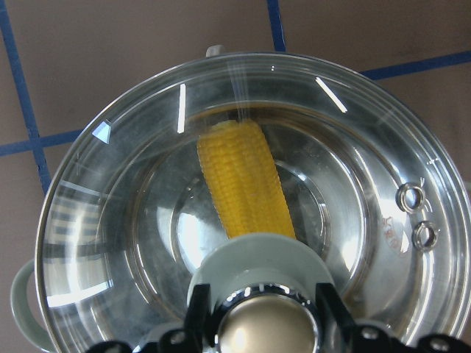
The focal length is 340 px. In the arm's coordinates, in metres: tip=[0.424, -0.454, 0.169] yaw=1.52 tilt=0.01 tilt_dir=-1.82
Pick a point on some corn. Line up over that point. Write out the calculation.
Corn: pixel (243, 183)
Spot straight below the gripper: (262, 301)
Offset right in the image ~ -0.008 m
Offset up in the image ~ 0.048 m
Image right, in the arm's axes = (cos(yaw), sin(yaw)) = (cos(1.52), sin(1.52)) = (0.051, 0.999)
Image up, in the arm's axes = (-sin(yaw), cos(yaw)) = (-0.999, 0.051)
Move = offset right * image right + offset up * image up = -0.008 * (0.051, 0.999) + 0.048 * (-0.999, 0.051) = (-0.048, -0.006) m
Target = tip + move = (0.424, -0.454) + (-0.048, -0.006) = (0.376, -0.460) m
Length of the move = sqrt((-0.048)**2 + (-0.006)**2) = 0.048 m
Lined up before the move (within 0.02 m)? 0.048 >= 0.02, so no
